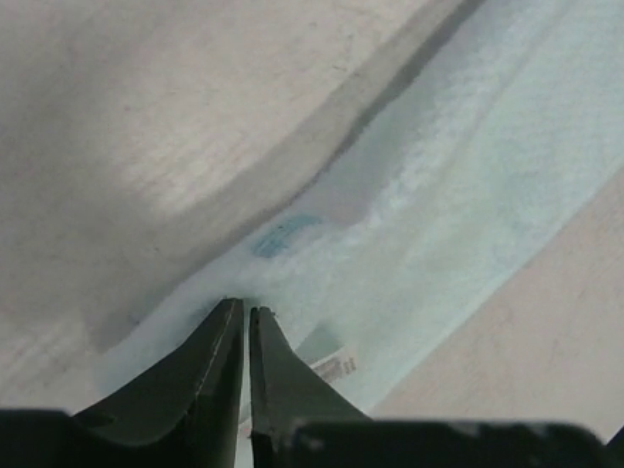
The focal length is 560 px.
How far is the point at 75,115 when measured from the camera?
141 mm

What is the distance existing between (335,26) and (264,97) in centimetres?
3.1

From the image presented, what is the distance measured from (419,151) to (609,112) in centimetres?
9.9

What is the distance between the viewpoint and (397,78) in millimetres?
187

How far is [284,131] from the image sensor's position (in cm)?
17.2

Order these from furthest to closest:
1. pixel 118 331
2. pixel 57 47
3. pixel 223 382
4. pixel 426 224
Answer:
pixel 426 224
pixel 118 331
pixel 57 47
pixel 223 382

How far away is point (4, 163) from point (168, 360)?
7.6cm

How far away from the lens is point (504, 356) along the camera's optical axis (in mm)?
263

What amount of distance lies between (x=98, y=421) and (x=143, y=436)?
0.011 meters

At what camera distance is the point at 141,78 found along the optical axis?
14.6 centimetres

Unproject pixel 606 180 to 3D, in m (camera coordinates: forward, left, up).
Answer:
(0.253, -0.127, 0.023)

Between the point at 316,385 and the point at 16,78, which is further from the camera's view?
the point at 16,78

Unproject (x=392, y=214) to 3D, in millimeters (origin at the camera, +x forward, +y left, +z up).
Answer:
(191, -27, 6)

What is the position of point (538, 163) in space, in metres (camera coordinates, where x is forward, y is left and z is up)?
(0.224, -0.087, 0.027)

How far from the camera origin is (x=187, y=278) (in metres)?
0.171

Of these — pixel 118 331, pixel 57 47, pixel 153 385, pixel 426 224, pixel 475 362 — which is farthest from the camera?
pixel 475 362

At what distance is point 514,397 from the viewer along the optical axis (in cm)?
27.7

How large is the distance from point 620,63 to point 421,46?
0.095 m

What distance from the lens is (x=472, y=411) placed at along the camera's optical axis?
0.263 meters

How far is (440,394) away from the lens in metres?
0.249

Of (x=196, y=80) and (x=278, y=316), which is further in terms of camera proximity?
(x=278, y=316)

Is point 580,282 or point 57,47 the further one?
point 580,282

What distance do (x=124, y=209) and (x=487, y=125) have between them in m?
0.129
